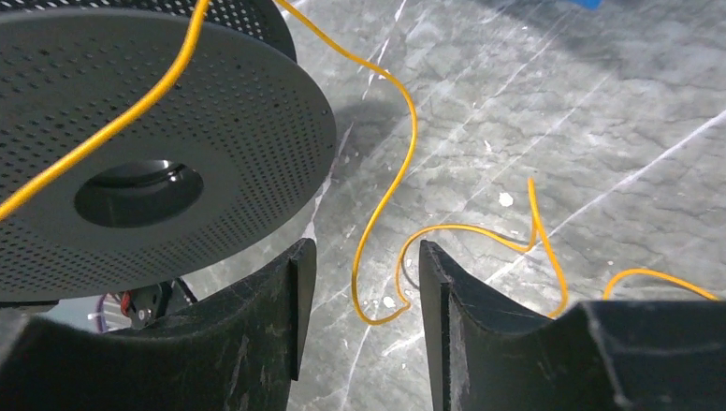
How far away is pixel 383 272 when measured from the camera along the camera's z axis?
0.827 feet

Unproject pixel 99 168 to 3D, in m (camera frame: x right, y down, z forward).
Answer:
(-0.107, -0.015, 0.168)

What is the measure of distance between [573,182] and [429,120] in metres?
0.09

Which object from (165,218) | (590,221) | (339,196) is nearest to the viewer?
(590,221)

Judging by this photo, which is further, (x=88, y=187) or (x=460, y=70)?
(x=460, y=70)

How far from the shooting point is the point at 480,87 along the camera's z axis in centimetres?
21.5

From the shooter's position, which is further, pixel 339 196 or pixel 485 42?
pixel 339 196

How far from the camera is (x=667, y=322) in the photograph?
3.2cm

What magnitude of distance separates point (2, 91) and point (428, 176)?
0.18 metres

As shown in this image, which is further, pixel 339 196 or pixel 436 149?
pixel 339 196

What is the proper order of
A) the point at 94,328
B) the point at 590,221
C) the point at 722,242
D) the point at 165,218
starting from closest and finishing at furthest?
1. the point at 722,242
2. the point at 590,221
3. the point at 165,218
4. the point at 94,328

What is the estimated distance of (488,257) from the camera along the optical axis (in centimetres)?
20.9

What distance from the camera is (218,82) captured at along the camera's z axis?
15.6 cm

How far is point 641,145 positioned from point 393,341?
16.7 cm

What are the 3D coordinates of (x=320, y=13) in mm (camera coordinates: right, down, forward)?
(-31, -140, 296)

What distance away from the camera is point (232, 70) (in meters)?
0.15

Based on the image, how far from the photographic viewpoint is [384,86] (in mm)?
256

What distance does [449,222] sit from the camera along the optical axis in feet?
0.74

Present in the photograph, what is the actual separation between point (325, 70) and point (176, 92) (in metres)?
0.15

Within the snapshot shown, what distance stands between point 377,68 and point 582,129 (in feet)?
0.38

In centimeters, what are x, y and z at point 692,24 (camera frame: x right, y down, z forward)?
(13.5, -7.4, 15.7)

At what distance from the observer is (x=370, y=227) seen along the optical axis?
258 millimetres

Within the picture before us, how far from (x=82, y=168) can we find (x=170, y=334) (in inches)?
5.01
